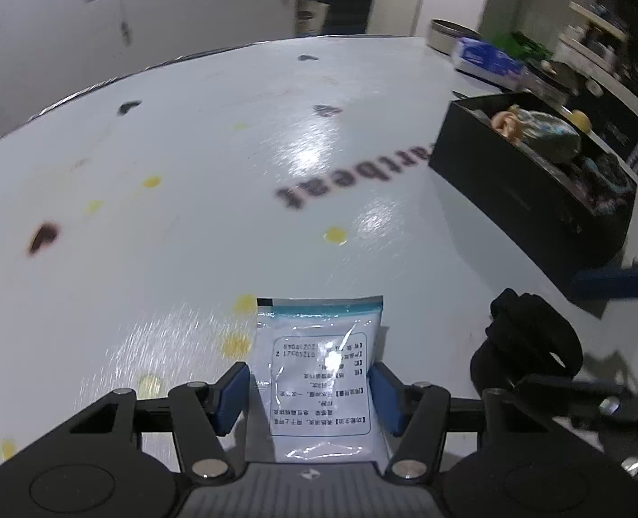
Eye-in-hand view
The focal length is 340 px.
(1) How far from the camera would you say the white sachet at pixel column 320, row 377 is?
Solution: Around 145 millimetres.
(2) Estimate the camera's range to point column 186, row 84.
Solution: Around 362 millimetres.
(3) What's the depth to the table at pixel column 174, row 187?
Solution: Around 245 millimetres.
(4) distance camera the pale grey glossy counter at pixel column 202, row 152
Solution: Around 275 millimetres.
(5) What's the length of the vector from the white sachet at pixel column 320, row 377 to the table at pixel column 174, row 187?
Solution: Around 188 millimetres.
(6) Is point column 108, row 106 more distant from the camera than 150 millimetres? Return a boolean.
Solution: True
